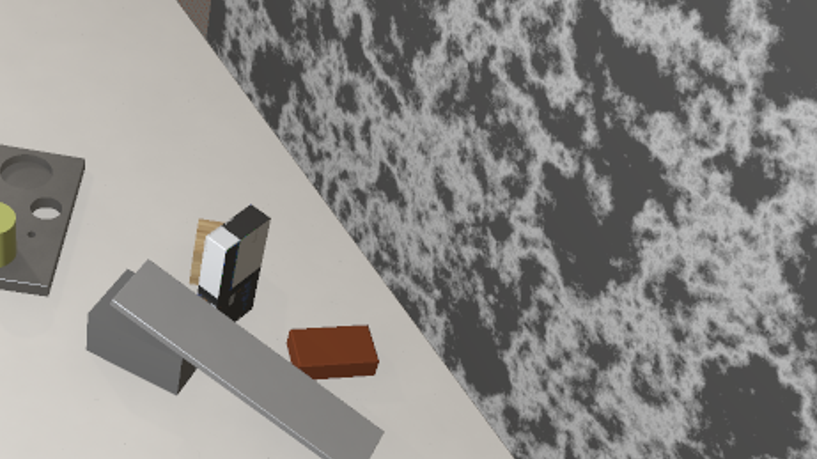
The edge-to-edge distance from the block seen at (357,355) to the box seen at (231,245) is 0.05 meters.
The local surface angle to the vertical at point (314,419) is 74 deg.
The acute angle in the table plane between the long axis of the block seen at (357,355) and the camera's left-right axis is 15 deg.
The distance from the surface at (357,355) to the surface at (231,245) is 0.16 meters.
